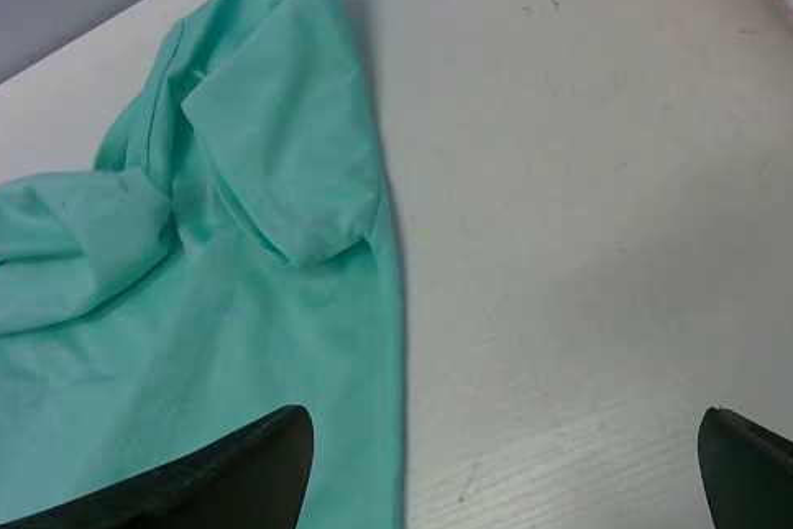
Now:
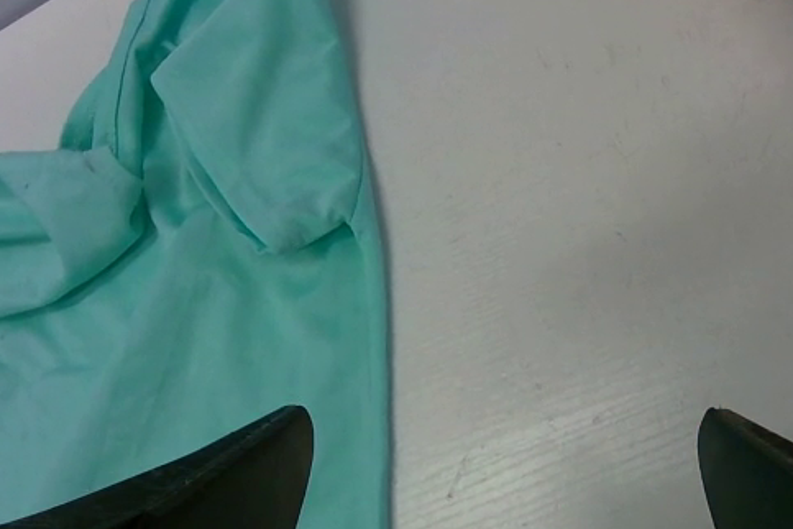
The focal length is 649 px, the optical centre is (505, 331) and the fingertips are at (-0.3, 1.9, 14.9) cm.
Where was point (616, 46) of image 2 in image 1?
[620, 77]
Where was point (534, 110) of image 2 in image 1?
[543, 135]
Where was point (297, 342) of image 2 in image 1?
[316, 351]
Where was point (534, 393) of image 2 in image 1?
[542, 401]
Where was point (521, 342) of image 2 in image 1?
[530, 353]
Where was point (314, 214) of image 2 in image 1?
[335, 230]
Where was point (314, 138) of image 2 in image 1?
[335, 160]
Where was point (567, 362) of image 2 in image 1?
[574, 371]
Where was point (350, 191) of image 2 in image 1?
[369, 209]
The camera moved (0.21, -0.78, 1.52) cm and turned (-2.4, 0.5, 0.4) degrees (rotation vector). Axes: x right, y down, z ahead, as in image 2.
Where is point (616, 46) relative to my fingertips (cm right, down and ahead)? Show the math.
Same point in image 1: (620, 77)
Lens distortion: small
With the camera's turn undone = (620, 77) rotated by (2.4, -0.5, -0.4) degrees = (614, 45)
Disparity in x = 614 - 616 = -2 px, too small to triangulate
Depth ≈ 30.8 cm
Right of the camera = (x - centre x) · depth / focal length = (616 - 505) · 30.8 / 649 = 5.3 cm
Down from the camera = (y - centre y) · depth / focal length = (46 - 331) · 30.8 / 649 = -13.5 cm
Offset = (right, down, depth) - fingertips = (5.3, -13.5, 30.8) - (-0.3, 1.9, 14.9) = (5.6, -15.4, 15.9) cm
Would the fingertips close on that exact spot? no
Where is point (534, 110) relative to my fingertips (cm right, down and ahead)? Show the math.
Same point in image 1: (543, 135)
Lens distortion: small
With the camera's turn undone = (543, 135) rotated by (2.4, -0.5, -0.4) degrees = (536, 105)
Disparity in y = 105 - 110 = -5 px, too small to triangulate
Depth ≈ 31.5 cm
Right of the camera = (x - centre x) · depth / focal length = (534 - 505) · 31.5 / 649 = 1.4 cm
Down from the camera = (y - centre y) · depth / focal length = (110 - 331) · 31.5 / 649 = -10.7 cm
Offset = (right, down, depth) - fingertips = (1.4, -10.7, 31.5) - (-0.3, 1.9, 14.9) = (1.7, -12.6, 16.6) cm
Would the fingertips close on that exact spot? no
